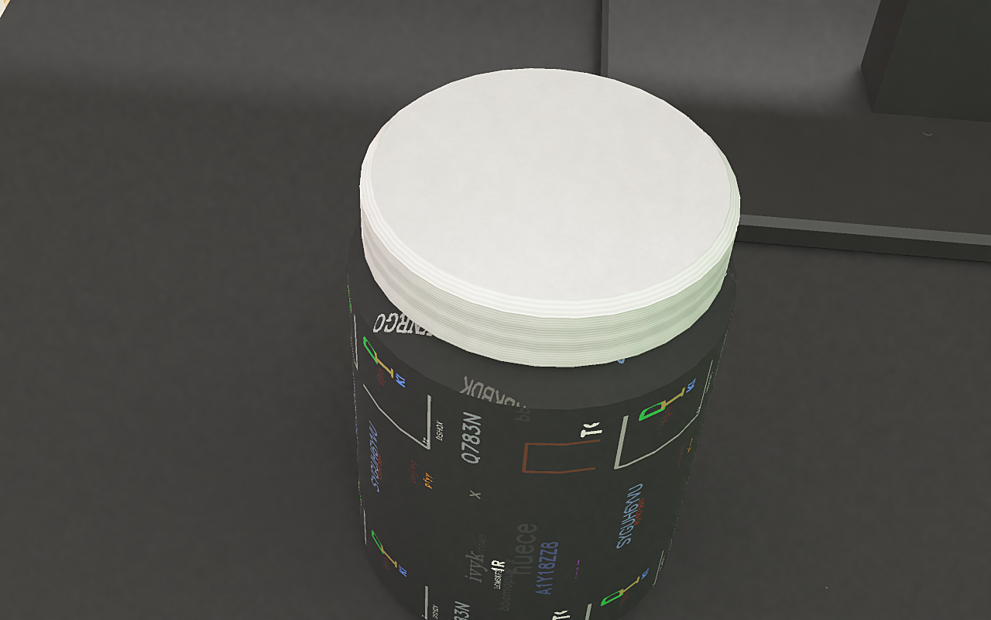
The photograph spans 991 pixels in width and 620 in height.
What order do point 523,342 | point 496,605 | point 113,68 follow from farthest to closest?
point 113,68
point 496,605
point 523,342

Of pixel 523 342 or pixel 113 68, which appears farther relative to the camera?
pixel 113 68

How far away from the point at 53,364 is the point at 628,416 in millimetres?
165

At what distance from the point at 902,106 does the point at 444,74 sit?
5.58 inches

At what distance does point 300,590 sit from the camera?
0.860 feet

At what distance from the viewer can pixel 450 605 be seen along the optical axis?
0.243 meters

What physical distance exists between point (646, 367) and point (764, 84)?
209 mm

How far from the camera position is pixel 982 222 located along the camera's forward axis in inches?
13.46

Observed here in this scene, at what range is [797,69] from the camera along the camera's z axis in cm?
39.0

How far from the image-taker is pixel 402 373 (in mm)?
203

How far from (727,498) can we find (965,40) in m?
0.162

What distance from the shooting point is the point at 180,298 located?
321mm

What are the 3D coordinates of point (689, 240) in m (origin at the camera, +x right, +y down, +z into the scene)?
(0.031, -0.011, 0.195)

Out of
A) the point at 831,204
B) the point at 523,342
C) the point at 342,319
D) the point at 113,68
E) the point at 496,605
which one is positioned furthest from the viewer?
the point at 113,68

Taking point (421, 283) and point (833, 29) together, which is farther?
point (833, 29)

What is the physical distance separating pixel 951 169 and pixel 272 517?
218 millimetres

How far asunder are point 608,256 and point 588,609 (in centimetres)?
8.5

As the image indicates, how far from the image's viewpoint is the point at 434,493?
0.220 m

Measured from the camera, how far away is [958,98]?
0.369 meters

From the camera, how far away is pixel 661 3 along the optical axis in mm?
413

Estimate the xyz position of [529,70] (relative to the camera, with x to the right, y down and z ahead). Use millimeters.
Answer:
(6, -44, 225)

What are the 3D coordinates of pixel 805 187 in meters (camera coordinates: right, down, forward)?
(0.088, -0.034, 0.349)
